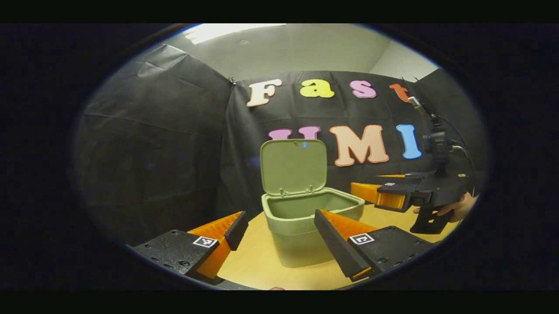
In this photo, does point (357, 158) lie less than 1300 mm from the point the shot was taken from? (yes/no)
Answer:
Yes.
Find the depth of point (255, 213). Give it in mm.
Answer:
948 mm.
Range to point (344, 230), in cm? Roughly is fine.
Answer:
9 cm.
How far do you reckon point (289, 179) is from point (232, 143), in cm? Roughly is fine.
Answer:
65 cm.
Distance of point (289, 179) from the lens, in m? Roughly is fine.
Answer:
0.39 m.
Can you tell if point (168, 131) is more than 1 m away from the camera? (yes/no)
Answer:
No.
